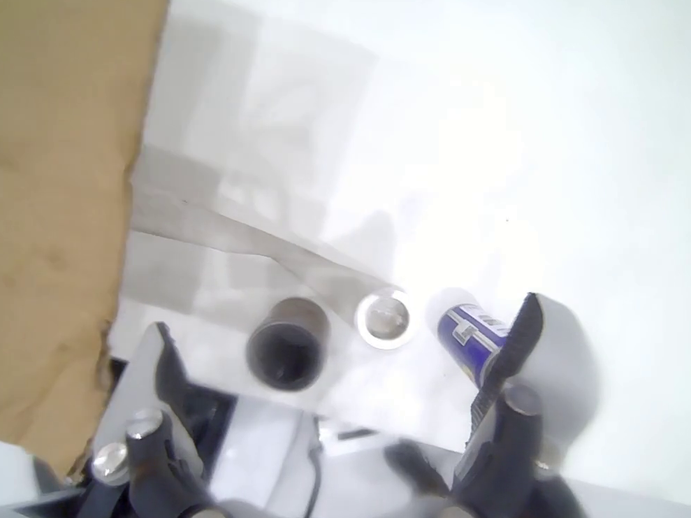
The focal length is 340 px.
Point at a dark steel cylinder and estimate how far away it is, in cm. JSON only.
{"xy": [285, 350], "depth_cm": 22.1}
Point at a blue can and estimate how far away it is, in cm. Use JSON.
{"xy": [469, 332], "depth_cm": 22.5}
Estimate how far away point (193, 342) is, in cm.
28.7
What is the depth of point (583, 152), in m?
0.25
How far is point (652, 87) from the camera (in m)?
0.23
